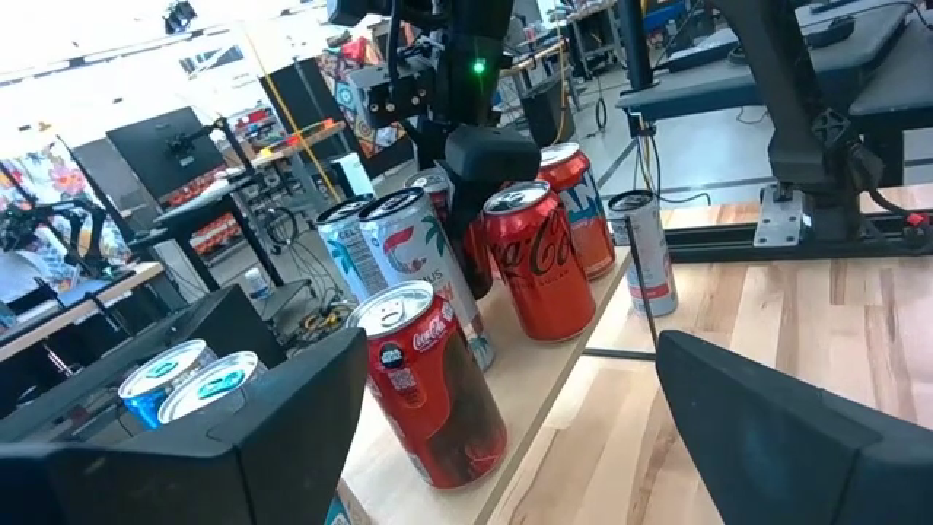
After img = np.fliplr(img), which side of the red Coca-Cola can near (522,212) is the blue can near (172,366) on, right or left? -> right
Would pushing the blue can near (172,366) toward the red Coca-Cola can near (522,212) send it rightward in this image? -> yes
